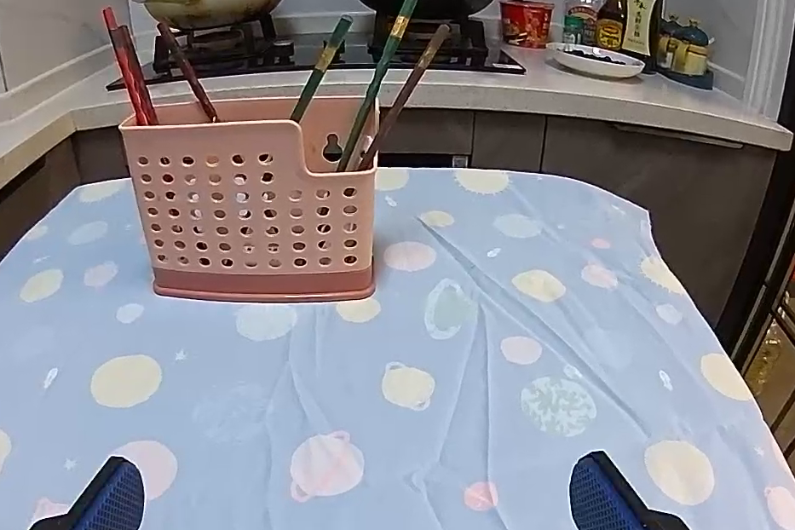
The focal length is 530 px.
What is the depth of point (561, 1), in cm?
110.6
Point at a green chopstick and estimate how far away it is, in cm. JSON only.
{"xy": [342, 29], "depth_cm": 29.0}
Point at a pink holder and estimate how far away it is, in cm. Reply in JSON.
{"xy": [247, 210], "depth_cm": 36.7}
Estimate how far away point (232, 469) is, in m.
0.286
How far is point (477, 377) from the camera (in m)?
0.342
